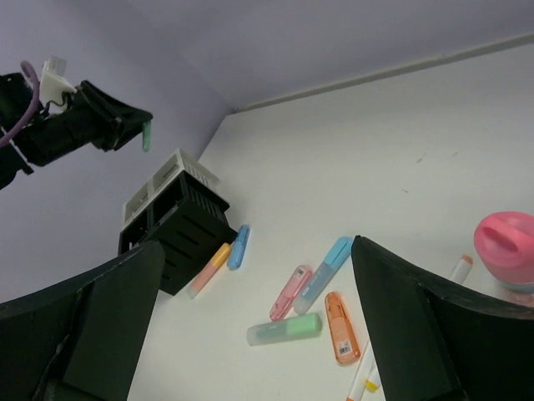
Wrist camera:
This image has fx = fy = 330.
### Let me check the distance from the black box at 184,219 to the blue marker at 336,256.
26.4 centimetres

### Let me check the distance from the orange marker at 342,332 to the pink marker at 303,273.
10.8 centimetres

### So how long's the orange marker at 342,332?
8.3 centimetres

### Measure the width of the orange marker at 342,332 from the image.
2.4 centimetres

### Which of the two, the black box at 184,219 or the pink marker at 303,273, is further from the camera?
the black box

### between the orange marker at 342,332 and the blue marker at 336,256 which is further from camera
the blue marker

